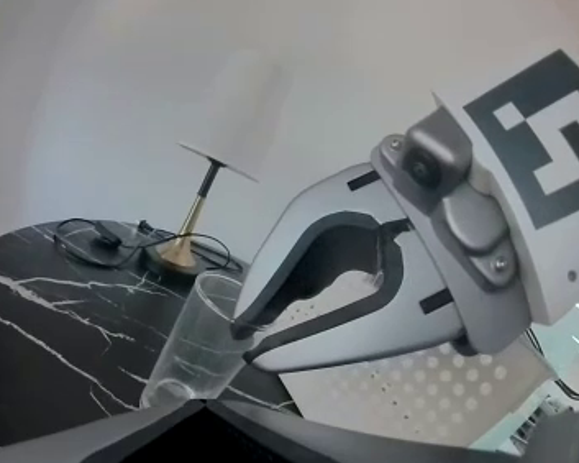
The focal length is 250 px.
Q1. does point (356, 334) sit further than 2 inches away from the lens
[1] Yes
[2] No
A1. [1] Yes

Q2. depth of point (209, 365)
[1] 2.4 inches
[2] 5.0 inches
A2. [2] 5.0 inches

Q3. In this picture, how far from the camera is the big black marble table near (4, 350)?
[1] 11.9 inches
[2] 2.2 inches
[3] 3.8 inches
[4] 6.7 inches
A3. [3] 3.8 inches

